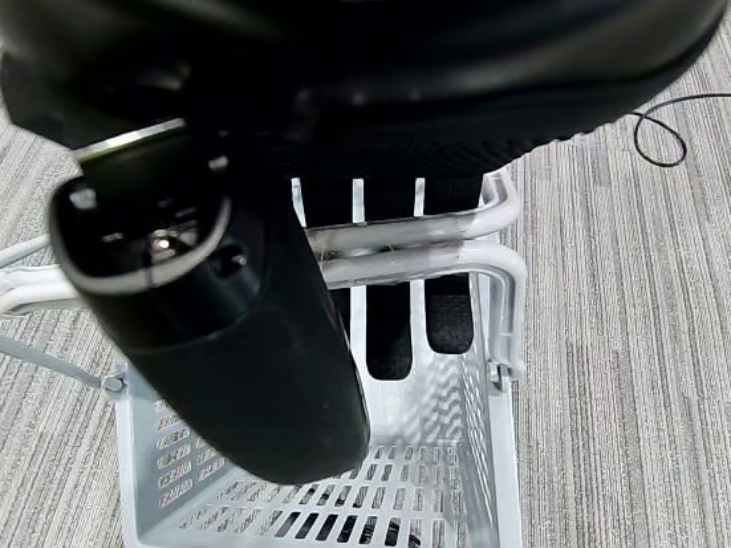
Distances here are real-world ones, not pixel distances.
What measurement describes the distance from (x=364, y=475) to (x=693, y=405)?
551 mm

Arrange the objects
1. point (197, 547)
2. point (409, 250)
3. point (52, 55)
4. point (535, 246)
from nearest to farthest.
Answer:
1. point (52, 55)
2. point (409, 250)
3. point (197, 547)
4. point (535, 246)

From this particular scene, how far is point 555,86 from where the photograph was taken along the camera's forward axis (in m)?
0.053

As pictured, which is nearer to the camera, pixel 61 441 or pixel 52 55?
pixel 52 55

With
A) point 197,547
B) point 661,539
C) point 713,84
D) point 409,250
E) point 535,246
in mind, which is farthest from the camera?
point 713,84

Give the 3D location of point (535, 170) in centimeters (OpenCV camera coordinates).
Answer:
(33.4, -20.2, 81.3)

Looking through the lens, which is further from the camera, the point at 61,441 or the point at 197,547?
the point at 61,441

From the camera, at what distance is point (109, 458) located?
60.2cm

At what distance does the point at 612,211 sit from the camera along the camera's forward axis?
0.767 meters

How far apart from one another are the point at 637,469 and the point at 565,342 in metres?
0.205

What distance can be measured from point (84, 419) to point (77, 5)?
30.25 inches

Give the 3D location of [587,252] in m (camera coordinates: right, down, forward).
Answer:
(0.398, -0.037, 0.732)

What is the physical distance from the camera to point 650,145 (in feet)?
2.731

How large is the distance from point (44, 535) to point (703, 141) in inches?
53.03

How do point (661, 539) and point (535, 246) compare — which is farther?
point (535, 246)

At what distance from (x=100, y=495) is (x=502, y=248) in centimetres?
72.4

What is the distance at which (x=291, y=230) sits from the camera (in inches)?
2.63

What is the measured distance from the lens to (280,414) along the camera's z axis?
7.5 centimetres

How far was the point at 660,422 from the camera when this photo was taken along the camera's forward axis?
0.604 meters

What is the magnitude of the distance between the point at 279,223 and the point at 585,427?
695 millimetres

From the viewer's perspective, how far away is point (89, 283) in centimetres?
5.5

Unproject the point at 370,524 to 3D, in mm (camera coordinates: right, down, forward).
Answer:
(4, 209, 322)

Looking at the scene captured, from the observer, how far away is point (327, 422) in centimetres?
8.2
